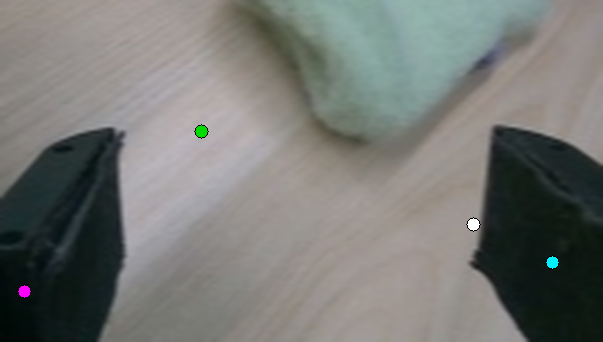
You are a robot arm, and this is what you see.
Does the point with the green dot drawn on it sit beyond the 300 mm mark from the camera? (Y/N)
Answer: N
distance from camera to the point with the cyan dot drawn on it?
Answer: About 86 mm
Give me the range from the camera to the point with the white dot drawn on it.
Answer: About 177 mm
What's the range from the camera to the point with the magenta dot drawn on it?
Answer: About 66 mm
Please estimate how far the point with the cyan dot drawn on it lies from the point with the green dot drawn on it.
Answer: About 96 mm
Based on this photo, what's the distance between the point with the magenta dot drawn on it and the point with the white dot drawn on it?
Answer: About 135 mm
